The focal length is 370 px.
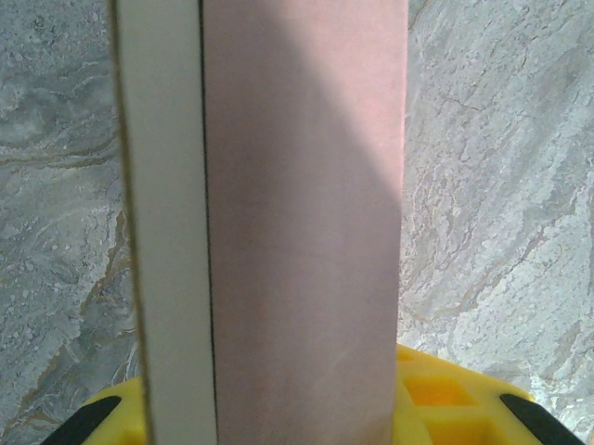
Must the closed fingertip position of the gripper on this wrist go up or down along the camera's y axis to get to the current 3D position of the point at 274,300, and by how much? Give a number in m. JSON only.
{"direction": "up", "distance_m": 0.022}

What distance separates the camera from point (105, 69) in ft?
0.615

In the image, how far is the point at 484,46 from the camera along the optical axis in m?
0.182

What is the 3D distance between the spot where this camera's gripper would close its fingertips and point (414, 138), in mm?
135

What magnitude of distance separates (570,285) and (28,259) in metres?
0.293

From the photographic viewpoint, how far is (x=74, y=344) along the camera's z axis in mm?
201

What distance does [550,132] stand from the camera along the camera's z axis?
0.185m

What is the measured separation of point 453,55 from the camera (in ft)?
0.601

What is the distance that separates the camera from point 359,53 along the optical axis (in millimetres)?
57

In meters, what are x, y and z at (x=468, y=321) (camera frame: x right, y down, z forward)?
(0.090, 0.053, 0.195)

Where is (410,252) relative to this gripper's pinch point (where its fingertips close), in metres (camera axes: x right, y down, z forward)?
(0.056, -0.019, 0.100)

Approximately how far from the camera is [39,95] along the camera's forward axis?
0.189 m

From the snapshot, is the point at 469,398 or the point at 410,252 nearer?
the point at 469,398

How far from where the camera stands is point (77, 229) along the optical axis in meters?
0.195

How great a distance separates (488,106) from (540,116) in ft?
0.089

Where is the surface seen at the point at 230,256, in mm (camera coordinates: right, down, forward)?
(-11, 5, 59)

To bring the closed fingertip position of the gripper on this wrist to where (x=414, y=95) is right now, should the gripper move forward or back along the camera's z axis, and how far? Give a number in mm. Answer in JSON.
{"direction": "forward", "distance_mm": 92}

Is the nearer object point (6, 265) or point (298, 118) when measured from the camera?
point (298, 118)

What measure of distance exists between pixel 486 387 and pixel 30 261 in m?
0.226

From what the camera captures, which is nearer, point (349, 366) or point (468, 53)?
point (349, 366)

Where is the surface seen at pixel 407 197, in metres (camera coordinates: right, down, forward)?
(0.056, -0.013, 0.190)

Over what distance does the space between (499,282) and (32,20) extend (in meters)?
0.280

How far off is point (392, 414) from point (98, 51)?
0.698ft

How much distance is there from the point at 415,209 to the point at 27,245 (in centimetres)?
21.0

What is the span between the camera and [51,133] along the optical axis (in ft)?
0.627
